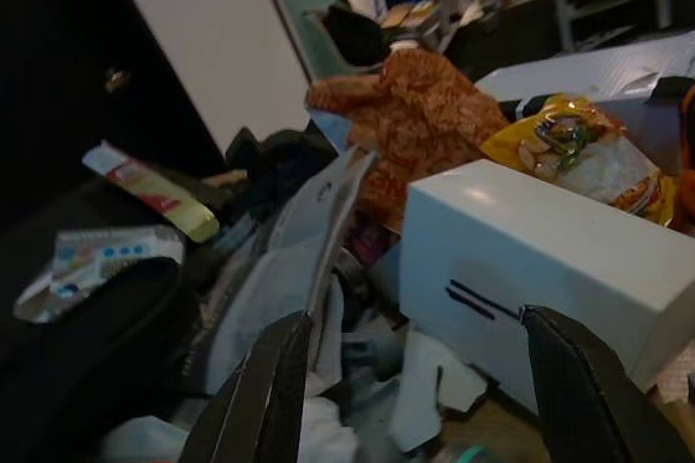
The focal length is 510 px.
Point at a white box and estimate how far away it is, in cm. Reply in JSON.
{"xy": [541, 271], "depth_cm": 15.3}
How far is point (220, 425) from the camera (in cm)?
7.3
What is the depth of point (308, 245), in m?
0.245
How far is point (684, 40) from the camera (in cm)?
33.3
